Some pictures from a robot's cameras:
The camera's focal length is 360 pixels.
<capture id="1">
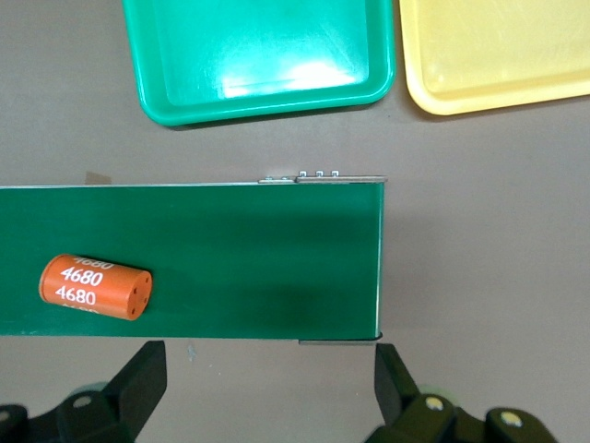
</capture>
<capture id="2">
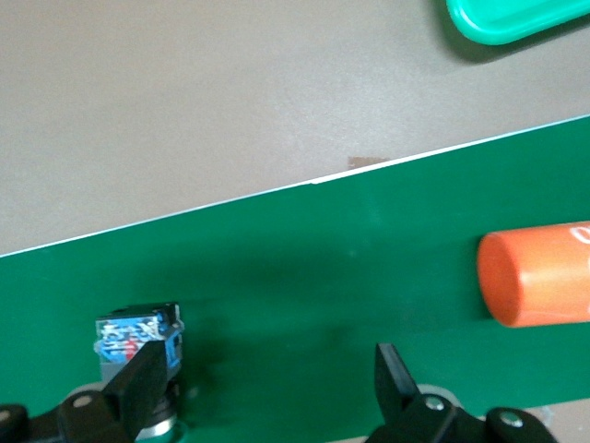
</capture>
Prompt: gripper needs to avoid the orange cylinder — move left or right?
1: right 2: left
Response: 2

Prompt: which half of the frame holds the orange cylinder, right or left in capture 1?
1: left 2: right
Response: 1

